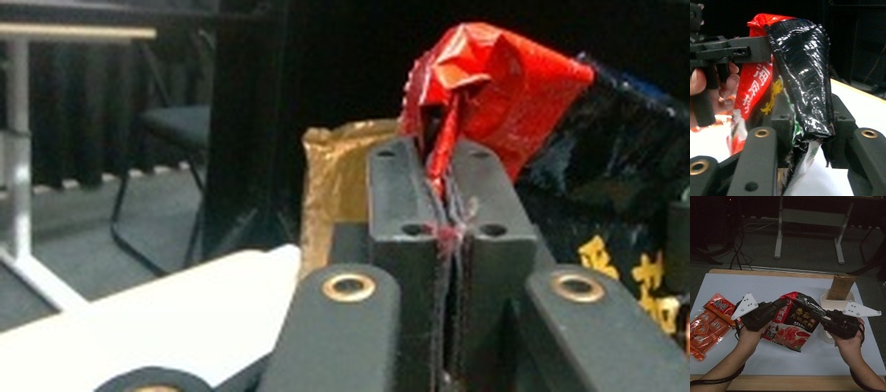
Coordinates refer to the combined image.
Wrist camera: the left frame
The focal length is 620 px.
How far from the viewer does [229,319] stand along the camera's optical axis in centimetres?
52.6

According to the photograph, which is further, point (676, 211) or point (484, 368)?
point (676, 211)

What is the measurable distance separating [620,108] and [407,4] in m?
1.433

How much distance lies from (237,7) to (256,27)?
0.223 ft

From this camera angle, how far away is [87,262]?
1.890 meters

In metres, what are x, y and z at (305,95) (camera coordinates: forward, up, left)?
(1.490, 0.245, 0.094)

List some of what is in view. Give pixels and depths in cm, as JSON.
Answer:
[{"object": "bag", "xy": [606, 182], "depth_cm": 14.6}]

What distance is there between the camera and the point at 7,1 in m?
1.035

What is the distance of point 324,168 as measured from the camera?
393mm

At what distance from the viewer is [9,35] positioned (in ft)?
3.530

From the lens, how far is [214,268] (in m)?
0.611

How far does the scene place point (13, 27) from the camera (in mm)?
1044

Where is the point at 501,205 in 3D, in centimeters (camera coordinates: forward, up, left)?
(8.6, -0.1, -2.2)

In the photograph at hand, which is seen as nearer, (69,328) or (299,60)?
(69,328)

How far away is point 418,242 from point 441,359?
0.71 inches

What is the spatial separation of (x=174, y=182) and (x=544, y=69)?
2.618 meters

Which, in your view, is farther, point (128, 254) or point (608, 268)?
point (128, 254)

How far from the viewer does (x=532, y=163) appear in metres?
0.132
